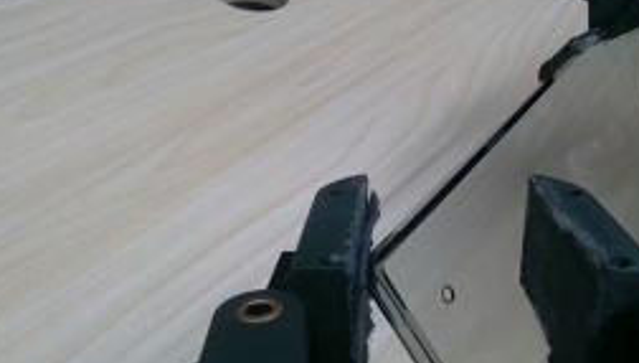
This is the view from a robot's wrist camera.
nearest to cam (pixel (166, 186)|pixel (247, 95)) ... pixel (166, 186)
pixel (69, 250)-pixel (249, 82) closer to camera ... pixel (69, 250)
depth to pixel (452, 107) ... 33 centimetres
pixel (335, 125) camera range ... 30 centimetres
pixel (244, 138) camera depth ... 29 centimetres
